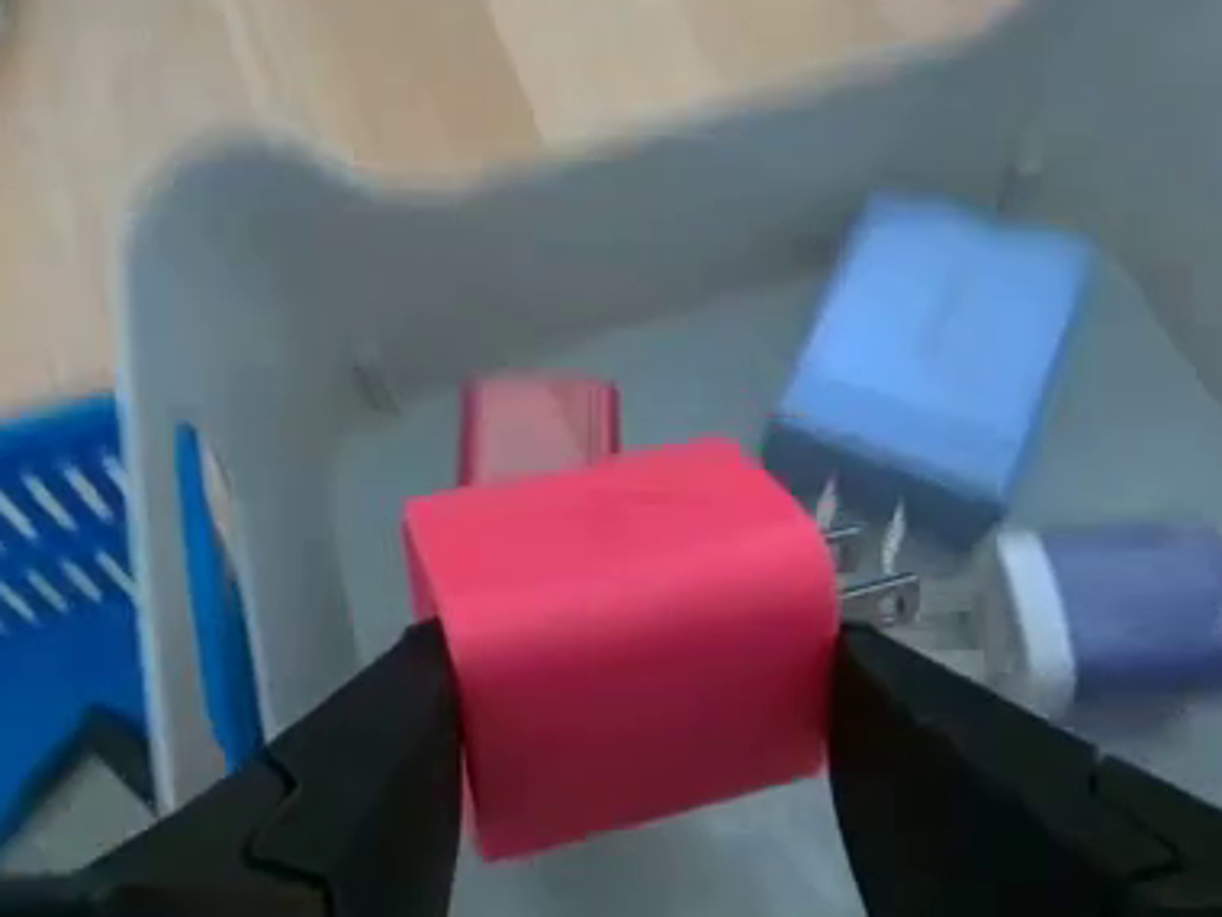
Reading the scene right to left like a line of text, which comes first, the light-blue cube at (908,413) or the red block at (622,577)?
The light-blue cube

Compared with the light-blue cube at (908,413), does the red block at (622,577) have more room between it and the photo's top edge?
Yes

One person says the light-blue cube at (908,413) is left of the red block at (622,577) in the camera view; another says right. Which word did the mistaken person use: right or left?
Left

